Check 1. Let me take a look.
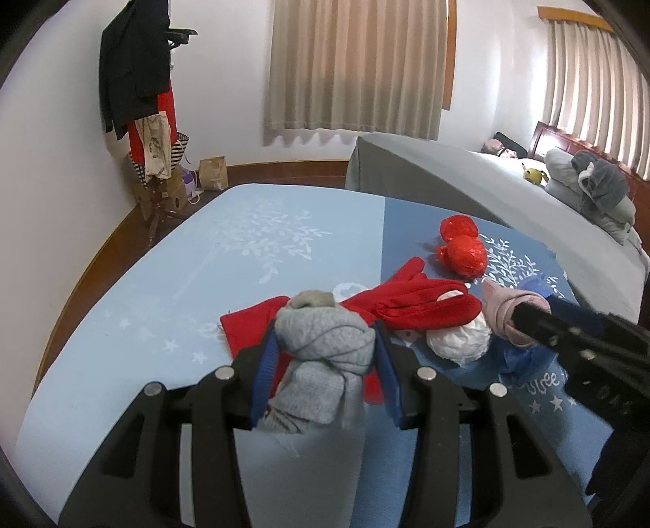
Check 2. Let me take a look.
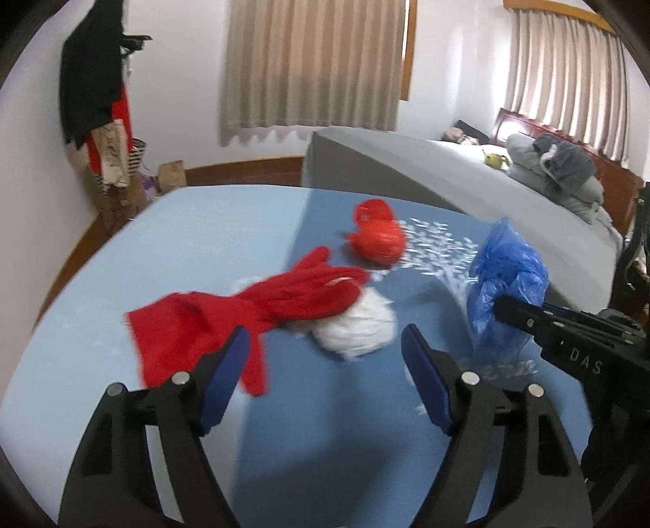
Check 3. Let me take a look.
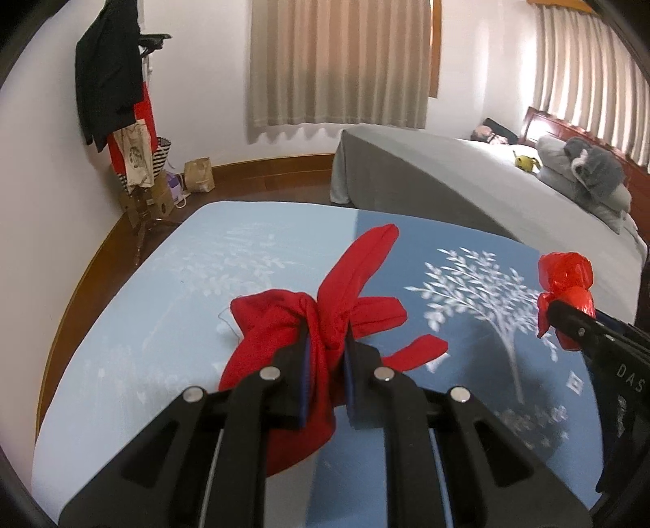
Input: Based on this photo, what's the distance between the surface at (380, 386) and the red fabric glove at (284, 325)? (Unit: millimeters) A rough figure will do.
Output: 59 mm.
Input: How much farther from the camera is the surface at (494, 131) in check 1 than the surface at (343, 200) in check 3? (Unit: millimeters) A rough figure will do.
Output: 588 mm.
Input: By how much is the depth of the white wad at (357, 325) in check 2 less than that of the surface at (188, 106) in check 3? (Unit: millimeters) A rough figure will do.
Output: 1208 mm.
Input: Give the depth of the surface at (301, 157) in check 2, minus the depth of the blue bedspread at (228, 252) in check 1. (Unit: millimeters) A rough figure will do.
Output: 1747 mm.
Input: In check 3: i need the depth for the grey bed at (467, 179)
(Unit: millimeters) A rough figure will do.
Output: 733 mm.
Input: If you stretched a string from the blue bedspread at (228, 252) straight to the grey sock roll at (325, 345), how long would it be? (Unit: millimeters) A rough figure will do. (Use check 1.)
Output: 197 mm.
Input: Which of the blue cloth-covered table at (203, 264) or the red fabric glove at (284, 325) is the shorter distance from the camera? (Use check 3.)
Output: The red fabric glove.
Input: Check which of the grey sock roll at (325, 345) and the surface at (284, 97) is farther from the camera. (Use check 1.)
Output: The surface at (284, 97).
